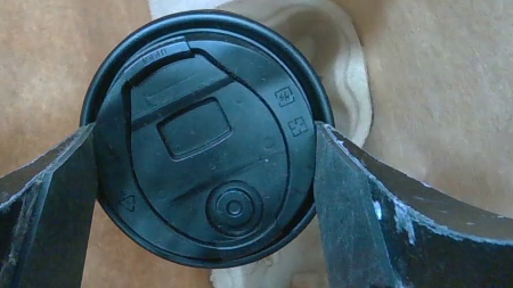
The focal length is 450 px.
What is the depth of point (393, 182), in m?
0.094
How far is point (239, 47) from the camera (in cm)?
14.1
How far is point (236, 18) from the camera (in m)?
0.144
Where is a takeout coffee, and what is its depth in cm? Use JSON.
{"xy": [206, 136], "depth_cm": 14.2}
